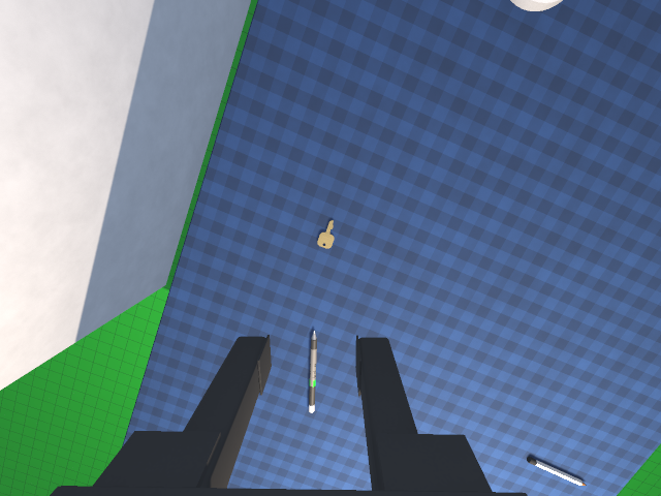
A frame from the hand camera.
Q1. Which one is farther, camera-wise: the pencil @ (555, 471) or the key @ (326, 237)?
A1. The pencil.

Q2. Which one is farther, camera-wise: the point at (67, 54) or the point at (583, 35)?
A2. The point at (67, 54).

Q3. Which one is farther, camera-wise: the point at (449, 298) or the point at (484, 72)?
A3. The point at (449, 298).

